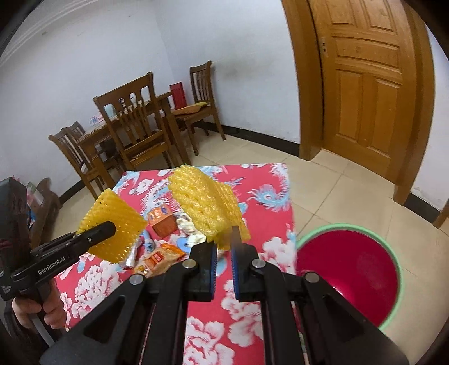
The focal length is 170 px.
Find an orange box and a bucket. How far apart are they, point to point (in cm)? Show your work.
Orange box: at (161, 218), depth ≈ 31.2 cm
Bucket: at (350, 256), depth ≈ 29.1 cm
Difference in the image plane ≈ 42.0 cm
Depth difference = 31.2 - 29.1 = 2.1 cm
Distance = √(difference in the image plane² + depth difference²) = √(42.0² + 2.1²) = 42.1 cm
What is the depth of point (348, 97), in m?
0.921
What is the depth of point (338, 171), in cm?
112.6
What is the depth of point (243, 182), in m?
0.413
